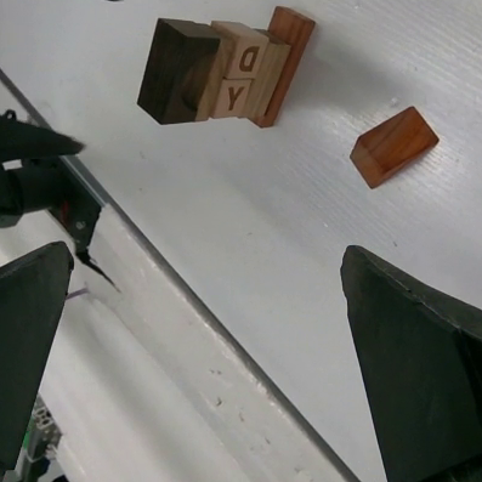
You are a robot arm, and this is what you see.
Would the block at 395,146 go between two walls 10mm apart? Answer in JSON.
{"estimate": false}
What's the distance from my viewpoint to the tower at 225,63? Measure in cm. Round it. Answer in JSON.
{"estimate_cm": 31}
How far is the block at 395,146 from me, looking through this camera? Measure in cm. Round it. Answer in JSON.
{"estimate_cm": 31}
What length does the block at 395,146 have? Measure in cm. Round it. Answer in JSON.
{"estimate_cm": 5}
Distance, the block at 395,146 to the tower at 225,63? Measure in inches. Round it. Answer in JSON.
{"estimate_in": 5}
